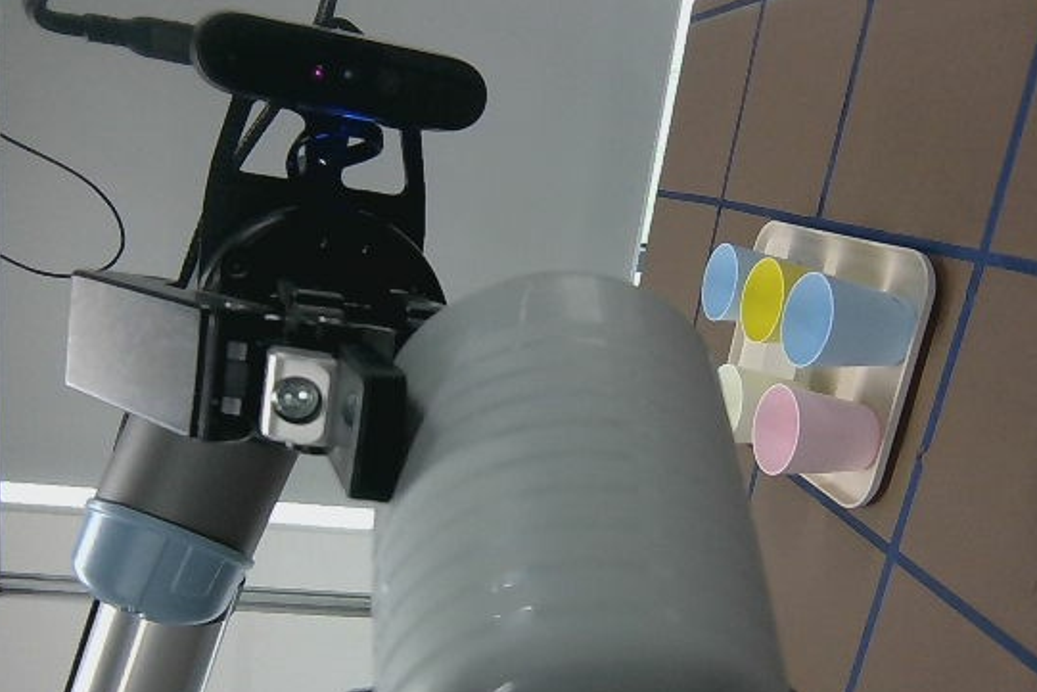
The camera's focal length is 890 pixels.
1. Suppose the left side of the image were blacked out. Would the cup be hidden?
no
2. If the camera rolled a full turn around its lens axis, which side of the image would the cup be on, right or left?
right
